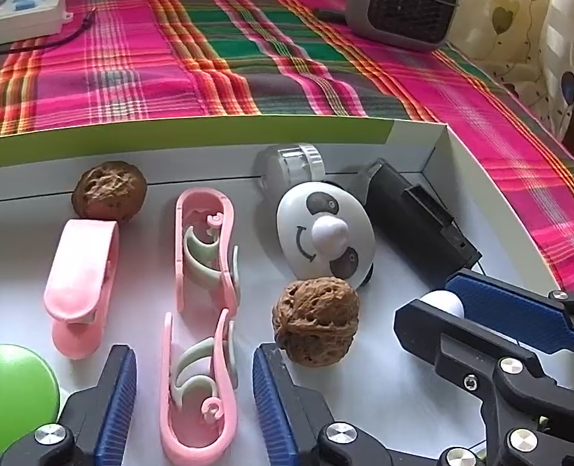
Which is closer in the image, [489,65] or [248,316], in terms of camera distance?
[248,316]

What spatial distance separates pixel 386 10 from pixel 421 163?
0.209 meters

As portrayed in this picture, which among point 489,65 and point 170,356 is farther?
point 489,65

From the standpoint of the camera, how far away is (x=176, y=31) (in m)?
0.294

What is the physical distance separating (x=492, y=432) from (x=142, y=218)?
0.144 m

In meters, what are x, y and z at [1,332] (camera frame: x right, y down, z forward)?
(-0.096, 0.034, 0.111)

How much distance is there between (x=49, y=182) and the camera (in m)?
0.145

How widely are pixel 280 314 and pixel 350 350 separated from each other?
0.124 feet

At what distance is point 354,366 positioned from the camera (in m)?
0.139

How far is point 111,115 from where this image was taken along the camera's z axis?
0.661ft

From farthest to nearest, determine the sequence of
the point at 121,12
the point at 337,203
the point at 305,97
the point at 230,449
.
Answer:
the point at 121,12
the point at 305,97
the point at 337,203
the point at 230,449

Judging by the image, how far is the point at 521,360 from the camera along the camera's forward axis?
0.323 feet

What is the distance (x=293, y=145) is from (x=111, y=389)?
0.387 feet

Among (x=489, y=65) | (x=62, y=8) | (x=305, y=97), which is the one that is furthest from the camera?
(x=489, y=65)

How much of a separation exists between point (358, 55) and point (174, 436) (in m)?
0.330

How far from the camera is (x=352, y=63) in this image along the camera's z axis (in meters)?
0.316

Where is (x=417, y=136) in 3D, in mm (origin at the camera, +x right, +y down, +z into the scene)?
(70, -50, 202)

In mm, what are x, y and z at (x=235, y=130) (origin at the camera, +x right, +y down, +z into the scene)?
(-20, -42, 164)

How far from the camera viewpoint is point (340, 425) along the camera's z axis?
0.253ft

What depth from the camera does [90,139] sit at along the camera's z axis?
0.462ft

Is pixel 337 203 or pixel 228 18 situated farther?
pixel 228 18

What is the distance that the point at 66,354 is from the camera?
0.355 ft

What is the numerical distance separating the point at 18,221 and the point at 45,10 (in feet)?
0.719
